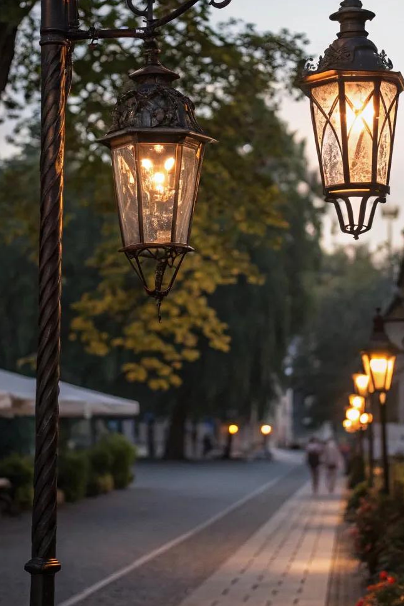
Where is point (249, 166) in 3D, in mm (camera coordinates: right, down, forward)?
(709, -2021, 18687)

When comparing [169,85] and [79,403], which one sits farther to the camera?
[79,403]

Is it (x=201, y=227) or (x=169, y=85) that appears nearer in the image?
(x=169, y=85)

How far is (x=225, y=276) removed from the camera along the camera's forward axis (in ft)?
69.5

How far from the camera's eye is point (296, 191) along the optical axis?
4835cm

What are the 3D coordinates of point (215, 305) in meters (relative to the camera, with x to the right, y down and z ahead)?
(0.57, 0.10, 53.37)

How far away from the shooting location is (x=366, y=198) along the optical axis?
4.78 m

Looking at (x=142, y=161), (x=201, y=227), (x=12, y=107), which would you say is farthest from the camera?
(x=201, y=227)

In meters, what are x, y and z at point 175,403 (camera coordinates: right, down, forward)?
(-1.23, 4.62, 58.82)

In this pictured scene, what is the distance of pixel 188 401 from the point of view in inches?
2276

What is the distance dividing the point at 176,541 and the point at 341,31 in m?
18.7

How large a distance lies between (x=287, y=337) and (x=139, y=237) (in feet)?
162

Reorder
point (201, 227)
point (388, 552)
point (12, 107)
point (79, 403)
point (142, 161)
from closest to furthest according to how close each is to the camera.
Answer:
point (142, 161), point (388, 552), point (12, 107), point (201, 227), point (79, 403)

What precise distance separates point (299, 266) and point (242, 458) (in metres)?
26.4

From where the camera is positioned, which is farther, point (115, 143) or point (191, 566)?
point (191, 566)

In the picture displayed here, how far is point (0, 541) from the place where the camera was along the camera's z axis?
73.2ft

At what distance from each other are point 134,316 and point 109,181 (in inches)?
133

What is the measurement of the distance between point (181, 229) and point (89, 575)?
42.9 ft

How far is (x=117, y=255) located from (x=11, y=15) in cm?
874

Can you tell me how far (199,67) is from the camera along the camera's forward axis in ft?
56.7

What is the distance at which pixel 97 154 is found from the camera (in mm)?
17258

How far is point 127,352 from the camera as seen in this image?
52059 millimetres

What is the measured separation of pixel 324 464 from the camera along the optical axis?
42.7 metres
